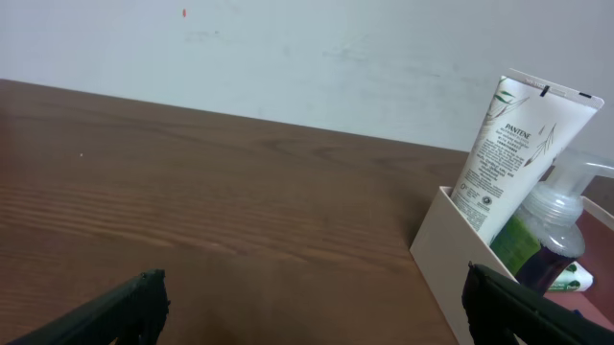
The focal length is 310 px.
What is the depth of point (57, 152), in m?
0.405
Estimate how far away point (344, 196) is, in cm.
43.2
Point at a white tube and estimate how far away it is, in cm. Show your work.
Location: (540, 111)
Endpoints: (458, 207), (557, 85)
Apparent size = √((557 − 458)² + (207 − 85)²) = 157 px
True size ≈ 12.3 cm
Depth = focal length × true size ÷ apparent size = 310 × 12.3 ÷ 157 = 24.3 cm
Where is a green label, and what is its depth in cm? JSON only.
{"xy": [514, 245], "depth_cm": 27.7}
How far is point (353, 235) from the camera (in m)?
0.368
